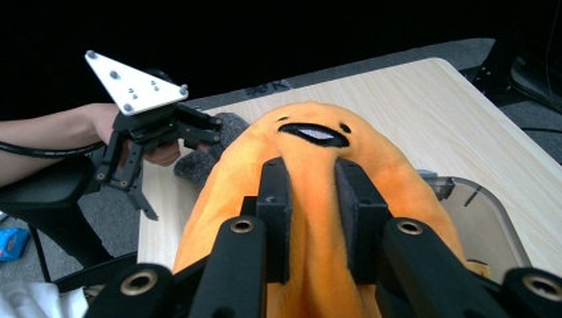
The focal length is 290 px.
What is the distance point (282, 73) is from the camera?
1291 millimetres

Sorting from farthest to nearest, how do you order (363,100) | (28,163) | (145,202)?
(363,100), (28,163), (145,202)

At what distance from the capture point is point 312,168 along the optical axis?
3.85 inches

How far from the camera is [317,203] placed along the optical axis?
0.294 ft

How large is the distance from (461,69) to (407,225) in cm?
186.3

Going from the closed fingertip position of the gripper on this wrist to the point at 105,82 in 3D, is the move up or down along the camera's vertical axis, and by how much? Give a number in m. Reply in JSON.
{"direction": "up", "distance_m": 0.074}

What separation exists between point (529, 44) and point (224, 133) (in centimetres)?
163.5

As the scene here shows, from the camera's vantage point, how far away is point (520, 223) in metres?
0.36

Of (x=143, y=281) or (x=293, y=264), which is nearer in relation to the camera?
(x=143, y=281)

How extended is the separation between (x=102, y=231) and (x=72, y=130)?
3.198 ft

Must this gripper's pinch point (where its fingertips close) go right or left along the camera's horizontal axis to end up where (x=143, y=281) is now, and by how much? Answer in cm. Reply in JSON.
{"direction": "left", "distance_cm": 3.7}

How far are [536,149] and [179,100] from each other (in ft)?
1.66

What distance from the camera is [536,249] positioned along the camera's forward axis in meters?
0.34

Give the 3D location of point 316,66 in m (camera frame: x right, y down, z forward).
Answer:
(0.162, -0.423, 1.326)

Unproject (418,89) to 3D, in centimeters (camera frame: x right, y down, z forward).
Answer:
(25.5, -12.9, 53.4)

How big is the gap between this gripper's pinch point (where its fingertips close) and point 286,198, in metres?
0.04

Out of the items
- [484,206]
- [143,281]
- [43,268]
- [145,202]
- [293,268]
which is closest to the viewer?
[143,281]

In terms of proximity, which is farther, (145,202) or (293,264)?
(145,202)

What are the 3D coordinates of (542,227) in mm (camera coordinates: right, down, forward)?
(327, 86, 357)

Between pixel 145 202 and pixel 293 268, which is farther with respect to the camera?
pixel 145 202

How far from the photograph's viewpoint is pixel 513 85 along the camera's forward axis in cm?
142.8

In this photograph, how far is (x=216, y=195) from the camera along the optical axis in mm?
97

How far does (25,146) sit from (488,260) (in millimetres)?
539

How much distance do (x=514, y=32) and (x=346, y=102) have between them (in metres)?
1.26

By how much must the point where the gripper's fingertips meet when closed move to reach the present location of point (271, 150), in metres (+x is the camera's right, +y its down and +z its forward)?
(-0.013, -0.010, 0.006)

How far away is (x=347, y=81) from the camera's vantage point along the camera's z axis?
564 mm

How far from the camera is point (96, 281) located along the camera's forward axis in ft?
1.80
